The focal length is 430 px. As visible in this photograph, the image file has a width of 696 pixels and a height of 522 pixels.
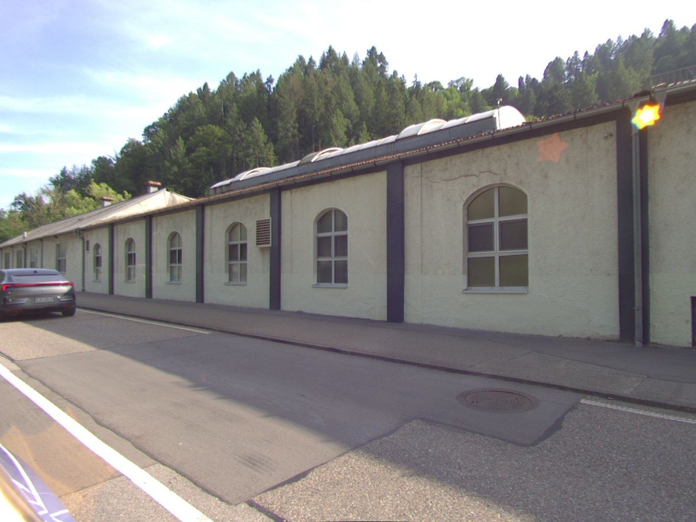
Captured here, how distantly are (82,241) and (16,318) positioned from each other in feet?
60.0

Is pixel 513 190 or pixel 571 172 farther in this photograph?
pixel 513 190

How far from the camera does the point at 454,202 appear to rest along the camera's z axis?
9.61m

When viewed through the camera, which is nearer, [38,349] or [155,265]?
[38,349]

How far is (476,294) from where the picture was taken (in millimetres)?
9150

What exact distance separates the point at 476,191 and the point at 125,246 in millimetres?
19946

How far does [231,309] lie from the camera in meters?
15.8

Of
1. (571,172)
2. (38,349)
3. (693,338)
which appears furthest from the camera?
(38,349)

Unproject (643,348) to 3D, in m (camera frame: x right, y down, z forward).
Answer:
(4.85, 1.39, 6.92)

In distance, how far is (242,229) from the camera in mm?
15964

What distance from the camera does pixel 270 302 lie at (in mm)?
14095

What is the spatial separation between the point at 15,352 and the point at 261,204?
7888 mm

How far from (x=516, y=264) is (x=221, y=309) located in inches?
437

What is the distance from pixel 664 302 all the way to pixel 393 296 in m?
5.53

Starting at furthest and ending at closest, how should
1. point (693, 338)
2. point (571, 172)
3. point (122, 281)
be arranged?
point (122, 281)
point (571, 172)
point (693, 338)

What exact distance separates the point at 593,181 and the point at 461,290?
3330mm

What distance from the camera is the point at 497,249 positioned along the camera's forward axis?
9.03 meters

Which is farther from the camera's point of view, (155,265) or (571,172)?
(155,265)

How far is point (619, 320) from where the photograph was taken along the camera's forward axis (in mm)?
7296

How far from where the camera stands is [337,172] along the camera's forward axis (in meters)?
13.4

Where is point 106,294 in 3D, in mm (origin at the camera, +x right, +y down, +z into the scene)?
(-13395, 1800, 24844)

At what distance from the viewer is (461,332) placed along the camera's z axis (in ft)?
30.8

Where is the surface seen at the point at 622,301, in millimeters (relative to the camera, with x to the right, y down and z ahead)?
(4744, 685, 7278)
